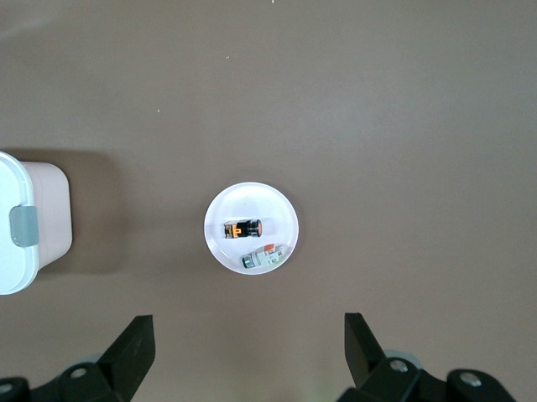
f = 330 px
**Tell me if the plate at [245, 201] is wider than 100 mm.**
yes

